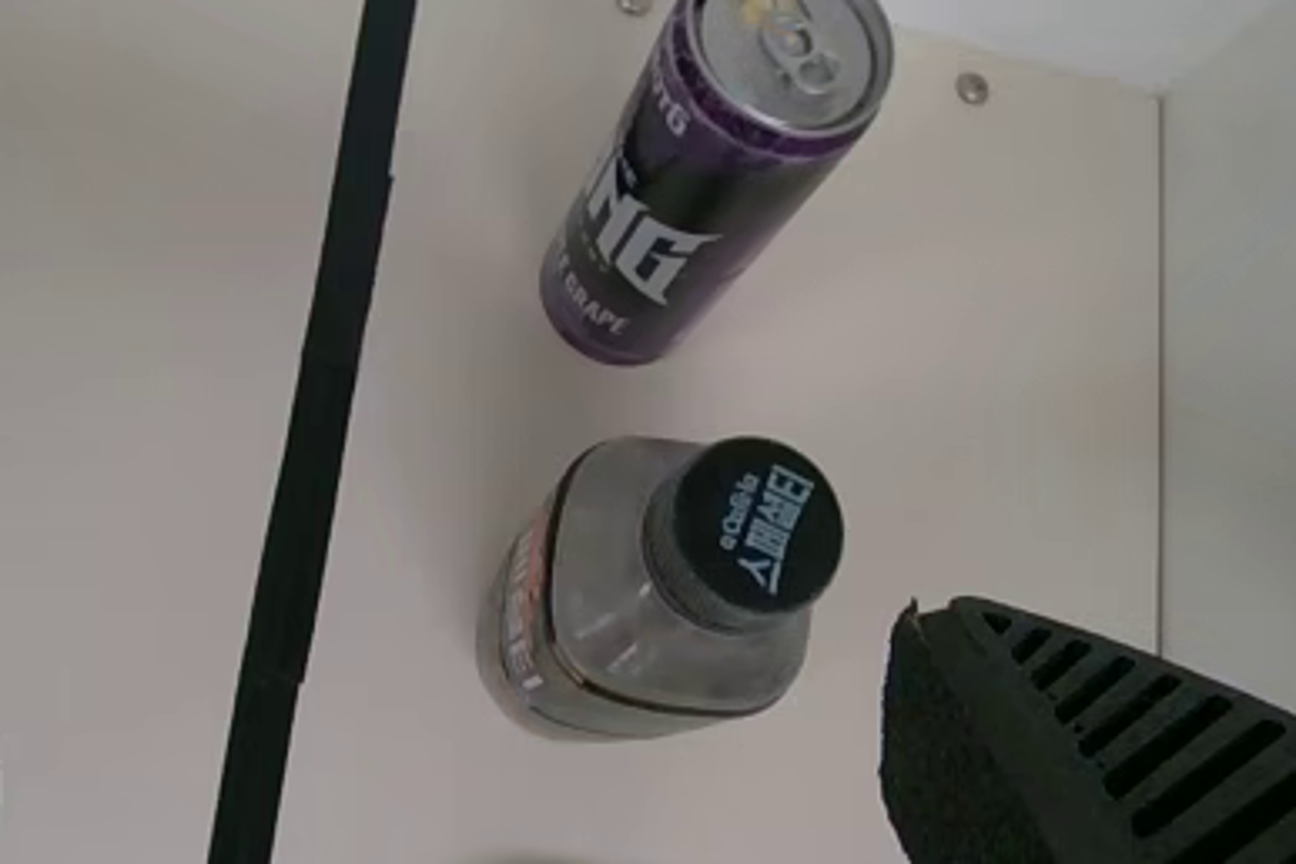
Q1. Estimate depth: the bottle at (668,574). Measure in millimeters.
A1. 275 mm

Q2. Could a parallel gripper set to 20 mm close around the cap at (741,534)? Yes or no?
A2. No

Q3. Range to the cap at (741,534)? Measure in millimeters.
A3. 272 mm

